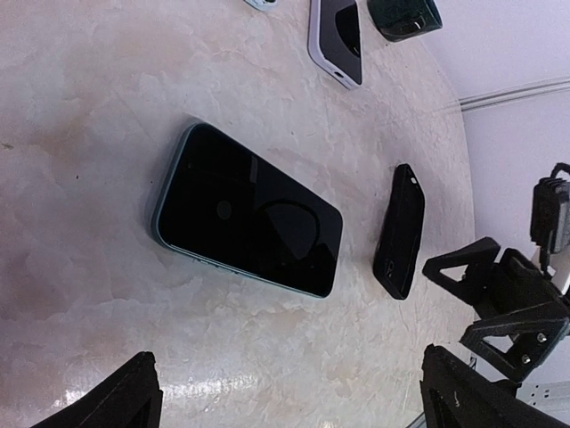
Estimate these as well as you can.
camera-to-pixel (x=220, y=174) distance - 0.17 meters
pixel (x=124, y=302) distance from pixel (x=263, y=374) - 0.10 meters
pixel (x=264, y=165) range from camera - 0.20 meters
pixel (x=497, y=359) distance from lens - 0.17 meters
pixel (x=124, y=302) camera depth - 0.13 meters
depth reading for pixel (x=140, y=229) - 0.14 meters
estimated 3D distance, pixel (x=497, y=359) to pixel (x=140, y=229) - 0.25 meters
